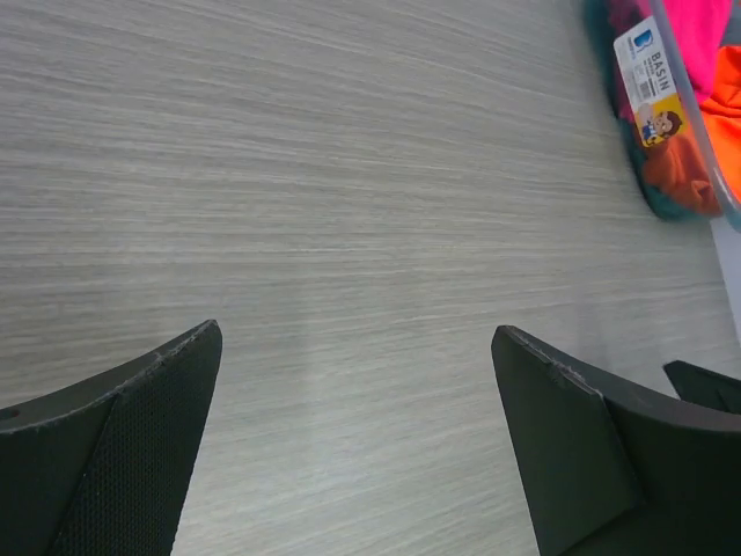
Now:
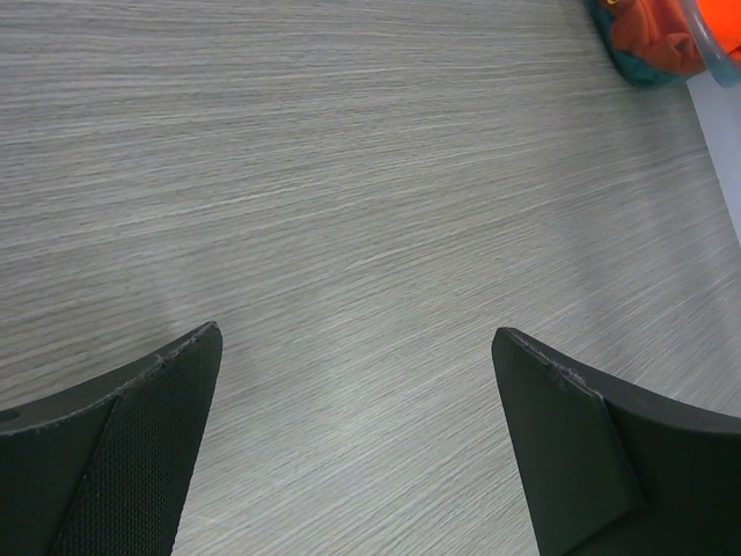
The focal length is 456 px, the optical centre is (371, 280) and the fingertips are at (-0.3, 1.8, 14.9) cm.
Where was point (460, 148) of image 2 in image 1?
[500, 242]
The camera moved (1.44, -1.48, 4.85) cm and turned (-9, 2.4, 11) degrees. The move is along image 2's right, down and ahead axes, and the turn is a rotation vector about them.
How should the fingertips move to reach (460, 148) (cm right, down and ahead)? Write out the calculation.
Same point in image 1: (500, 242)
Lens distortion: small
With the camera's turn undone = (500, 242) rotated by (9, -2.4, -11) degrees = (466, 147)
Shift in x = 466 - 460 = 6 px, too small to triangulate
Depth by eye ≈ 32.9 cm
Right of the camera = (x - centre x) · depth / focal length = (460 - 371) · 32.9 / 456 = 6.4 cm
Down from the camera = (y - centre y) · depth / focal length = (148 - 280) · 32.9 / 456 = -9.5 cm
From the fingertips = (right, down, depth) - fingertips = (6.4, -9.5, 32.9) - (-0.3, 1.8, 14.9) = (6.7, -11.3, 18.0) cm
Between the fingers? no
